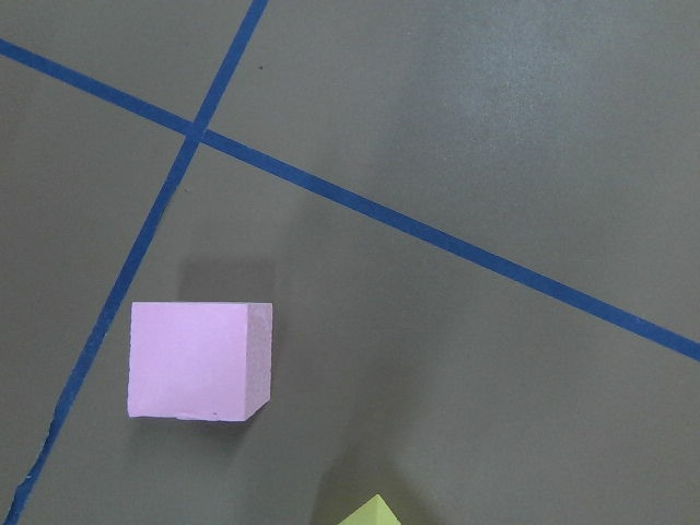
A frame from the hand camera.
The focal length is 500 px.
If you measured straight from the spot at pixel (x=108, y=48) to the spot at pixel (x=78, y=445) with a ruler, what would you get? In m, please. Round it. Answer in JSON.
=> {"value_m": 0.26}
I want the one farther from the camera, the spot at pixel (x=469, y=142) or the spot at pixel (x=153, y=395). Answer in JSON.
=> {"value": "spot at pixel (x=469, y=142)"}
The spot at pixel (x=599, y=146) closer than 0.2 m to the lens? Answer in JSON.
=> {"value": false}
Find the depth of the spot at pixel (x=108, y=48). In m, please. Round it. Answer in JSON.
=> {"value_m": 0.34}
Measure the straight-line distance from the spot at pixel (x=84, y=307) to the spot at pixel (x=356, y=376). In m, please. Round it. Answer in JSON.
=> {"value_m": 0.18}
Say the depth of the spot at pixel (x=84, y=307). In m, please. Round it. Answer in JSON.
=> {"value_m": 0.33}
I need to know if the spot at pixel (x=356, y=376) is closer than 0.45 m to the camera. Answer in JSON.
=> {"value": true}
How far is the spot at pixel (x=153, y=395) located from the spot at pixel (x=469, y=142)? In m, please. Round it. Answer in JSON.
=> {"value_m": 0.24}
